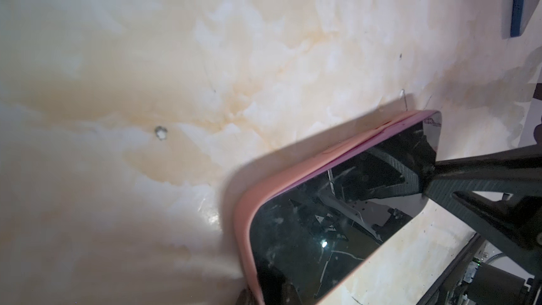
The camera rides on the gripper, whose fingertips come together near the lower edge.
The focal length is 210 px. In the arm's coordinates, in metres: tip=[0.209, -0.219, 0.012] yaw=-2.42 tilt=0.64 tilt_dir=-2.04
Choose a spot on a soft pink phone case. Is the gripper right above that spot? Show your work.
Soft pink phone case: at (288, 178)
Going straight down, the gripper lands at: (264, 302)
Gap right in the picture ≈ 0.009 m
Gap up in the picture ≈ 0.052 m
Picture right, in the arm's axes = (cos(yaw), sin(yaw)) = (cos(-2.42), sin(-2.42)) = (-0.751, -0.661)
Picture up, in the arm's axes = (-sin(yaw), cos(yaw)) = (0.661, -0.751)
Move = gap right × picture right + gap up × picture up = 0.009 × (-0.751, -0.661) + 0.052 × (0.661, -0.751) = (0.028, -0.045) m
Target = tip + move = (0.209, -0.219) + (0.028, -0.045) = (0.237, -0.264) m
Length of the move = √(0.028² + (-0.045)²) = 0.053 m
Lined up (within 0.02 m)? 0.053 ≥ 0.02, so no
